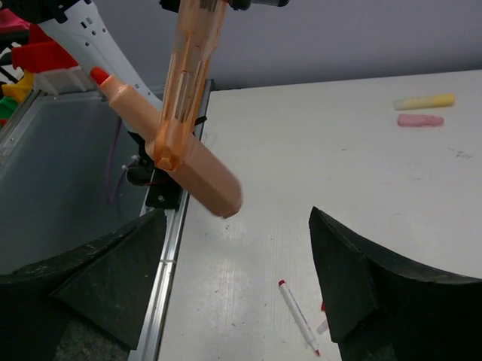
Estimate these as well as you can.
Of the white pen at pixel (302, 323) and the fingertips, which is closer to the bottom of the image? the white pen at pixel (302, 323)
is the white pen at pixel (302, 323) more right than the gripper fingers yes
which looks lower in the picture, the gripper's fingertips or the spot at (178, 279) the spot at (178, 279)
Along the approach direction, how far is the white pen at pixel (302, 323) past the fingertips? 3.2 cm
